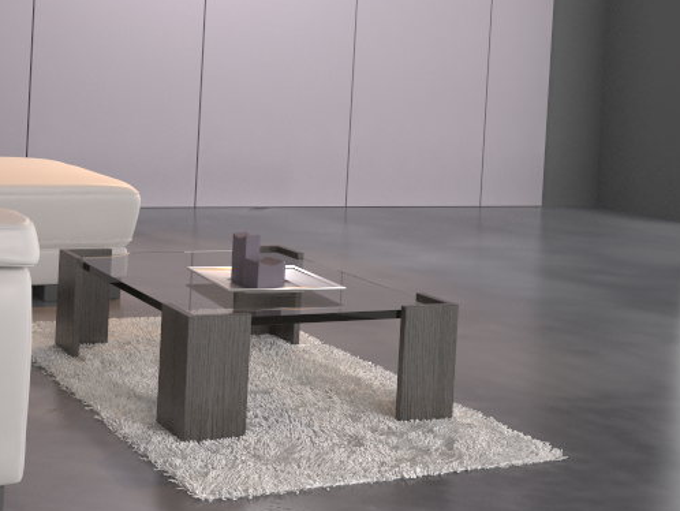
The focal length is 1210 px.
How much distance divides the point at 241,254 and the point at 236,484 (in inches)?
29.9

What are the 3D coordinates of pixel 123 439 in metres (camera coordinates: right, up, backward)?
(-0.47, -0.40, -2.66)

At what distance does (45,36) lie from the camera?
20.5 ft

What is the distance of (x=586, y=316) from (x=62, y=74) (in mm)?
3229

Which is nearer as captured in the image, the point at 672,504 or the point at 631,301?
the point at 672,504

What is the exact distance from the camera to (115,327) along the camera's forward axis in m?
3.65

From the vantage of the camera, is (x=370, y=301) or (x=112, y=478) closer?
(x=112, y=478)

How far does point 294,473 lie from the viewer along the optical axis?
2.48 metres

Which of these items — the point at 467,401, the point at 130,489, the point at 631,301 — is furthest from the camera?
the point at 631,301

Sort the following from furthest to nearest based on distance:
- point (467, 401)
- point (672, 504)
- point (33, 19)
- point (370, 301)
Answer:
point (33, 19) → point (467, 401) → point (370, 301) → point (672, 504)

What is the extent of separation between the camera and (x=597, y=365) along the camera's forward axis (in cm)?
370

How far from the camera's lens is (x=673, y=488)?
265cm

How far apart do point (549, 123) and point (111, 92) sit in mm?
3078

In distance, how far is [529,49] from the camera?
7.90m

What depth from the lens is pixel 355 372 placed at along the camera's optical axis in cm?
334

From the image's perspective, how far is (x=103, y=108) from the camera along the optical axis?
6.49 metres

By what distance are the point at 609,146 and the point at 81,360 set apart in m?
5.68

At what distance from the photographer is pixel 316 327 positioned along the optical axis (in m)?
3.93

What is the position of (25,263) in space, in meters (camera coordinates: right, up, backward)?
(-0.55, -0.02, -2.08)

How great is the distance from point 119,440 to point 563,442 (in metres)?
1.01

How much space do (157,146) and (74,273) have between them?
11.5 feet

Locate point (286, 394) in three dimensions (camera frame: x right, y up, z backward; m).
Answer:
(-0.14, -0.34, -3.07)

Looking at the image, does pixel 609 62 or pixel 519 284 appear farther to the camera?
pixel 609 62
